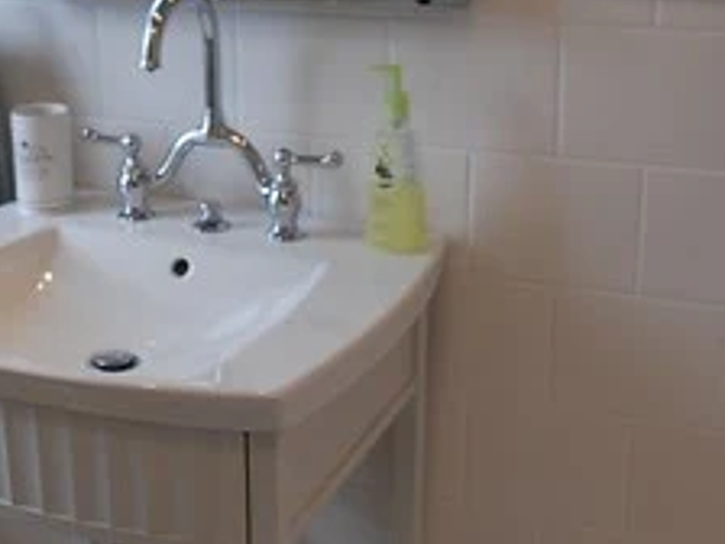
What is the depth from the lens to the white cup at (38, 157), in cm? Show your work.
Edges: (39, 102), (45, 212)
Real span across the line of sight ≈ 13.7 cm
Apparent span = √((45 − 39)² + (212 − 102)²) = 110 px
Focal length ≈ 1420 px
Depth = focal length × real span ÷ apparent span = 1420 × 13.7 ÷ 110 = 176.9 cm
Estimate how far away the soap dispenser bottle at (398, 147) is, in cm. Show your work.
Edges: (386, 66), (401, 253)
Real span across the line of sight ≈ 21.0 cm
Apparent span = √((401 − 386)² + (253 − 66)²) = 188 px
Depth = focal length × real span ÷ apparent span = 1420 × 21.0 ÷ 188 = 158.6 cm
